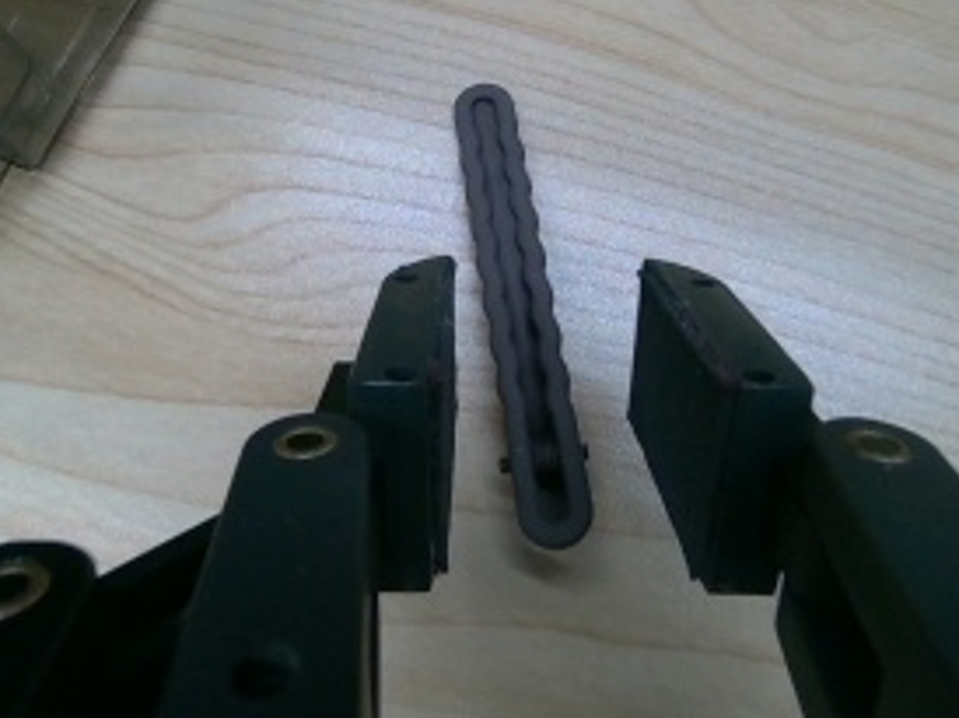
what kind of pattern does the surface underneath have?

light wood grain

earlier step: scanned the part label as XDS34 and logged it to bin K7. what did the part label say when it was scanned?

the part label was scanned as XDS34.

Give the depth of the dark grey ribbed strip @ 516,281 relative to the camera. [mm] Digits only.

123

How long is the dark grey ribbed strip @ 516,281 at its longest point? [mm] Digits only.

81

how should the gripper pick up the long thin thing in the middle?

close the jaws gently on its two long sides so it doesn't twist or slip.

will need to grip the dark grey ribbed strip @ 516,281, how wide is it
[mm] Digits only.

11

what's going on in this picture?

a dark two-fingered gripper is open over a long, thin dark grey object with wavy edges lying on a pale wooden surface.

